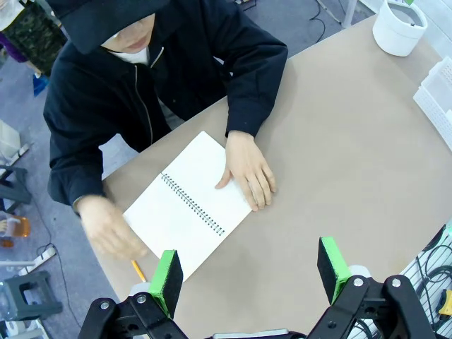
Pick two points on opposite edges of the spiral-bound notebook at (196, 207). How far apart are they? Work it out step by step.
Real span ≈ 21.0 cm
Opposite edges: (159, 173), (227, 236)
Apparent span = √((227 - 159)² + (236 - 173)²) = 93 px
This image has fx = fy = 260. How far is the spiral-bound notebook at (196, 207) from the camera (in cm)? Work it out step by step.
Distance = focal length · real span / apparent span = 260 · 21.0 / 93 = 58.7 cm
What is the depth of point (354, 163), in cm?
53.7
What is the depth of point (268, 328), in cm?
47.9
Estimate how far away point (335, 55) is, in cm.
60.4
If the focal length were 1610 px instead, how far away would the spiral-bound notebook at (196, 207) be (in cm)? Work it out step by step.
Distance = focal length · real span / apparent span = 1610 · 21.0 / 93 = 363.5 cm
